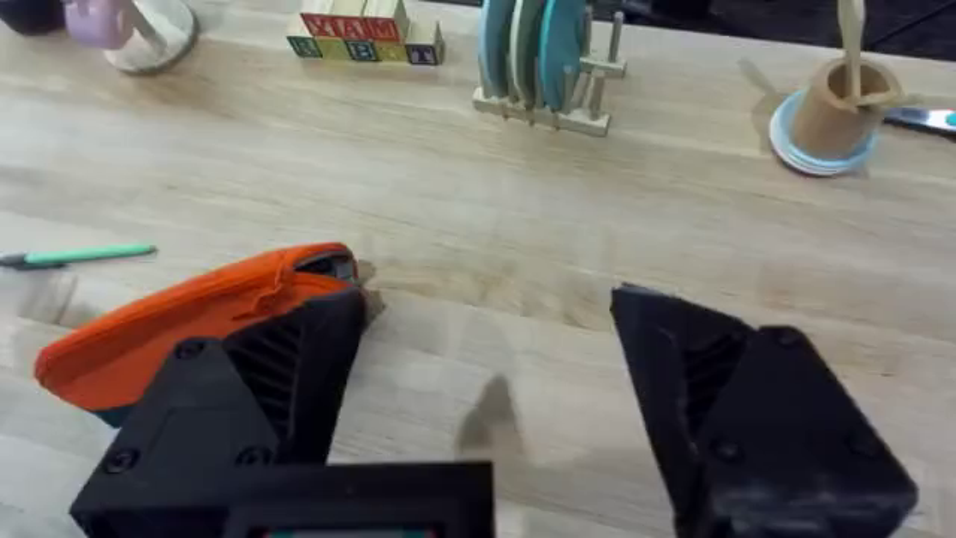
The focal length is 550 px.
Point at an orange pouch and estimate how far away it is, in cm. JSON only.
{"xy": [97, 366], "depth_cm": 37.9}
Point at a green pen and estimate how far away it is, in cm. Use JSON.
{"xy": [32, 260], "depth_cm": 48.9}
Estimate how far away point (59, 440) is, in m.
0.436
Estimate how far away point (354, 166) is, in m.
0.508
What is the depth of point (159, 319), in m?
0.377
